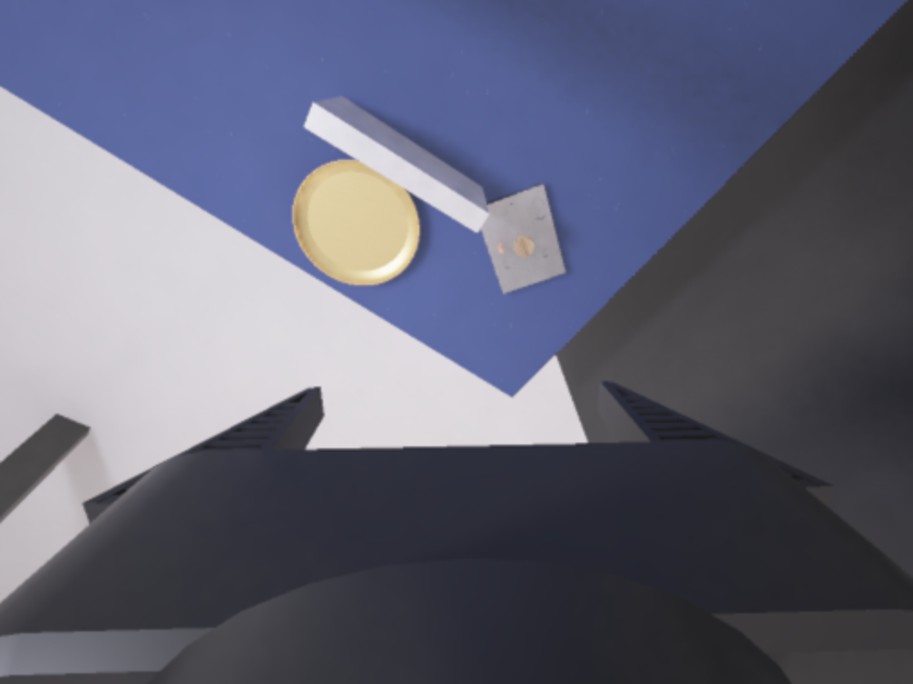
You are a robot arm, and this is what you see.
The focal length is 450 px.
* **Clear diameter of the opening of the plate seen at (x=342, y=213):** 0.148 m
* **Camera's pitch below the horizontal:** 60°
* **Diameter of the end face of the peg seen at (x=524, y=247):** 0.024 m
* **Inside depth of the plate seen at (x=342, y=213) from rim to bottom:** 0.012 m
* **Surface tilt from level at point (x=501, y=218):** 0°
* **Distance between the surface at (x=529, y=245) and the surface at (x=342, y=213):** 0.231 m
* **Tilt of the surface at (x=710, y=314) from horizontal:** 90°
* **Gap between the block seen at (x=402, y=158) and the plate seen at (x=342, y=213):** 0.019 m
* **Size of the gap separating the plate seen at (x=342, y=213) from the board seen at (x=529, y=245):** 0.068 m
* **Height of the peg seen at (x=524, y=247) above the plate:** 0.008 m
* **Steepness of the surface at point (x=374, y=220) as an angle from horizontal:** 0°
